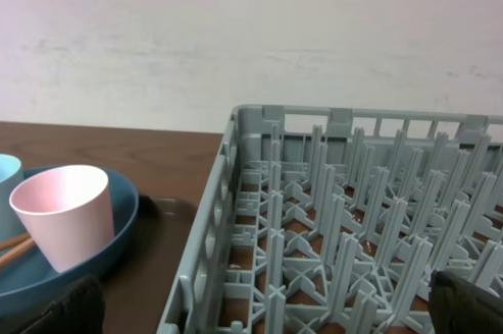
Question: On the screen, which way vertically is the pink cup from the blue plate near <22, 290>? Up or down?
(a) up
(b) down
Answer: (a) up

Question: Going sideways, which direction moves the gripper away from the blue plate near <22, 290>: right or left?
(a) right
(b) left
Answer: (a) right

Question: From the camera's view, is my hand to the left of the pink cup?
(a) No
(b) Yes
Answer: (a) No

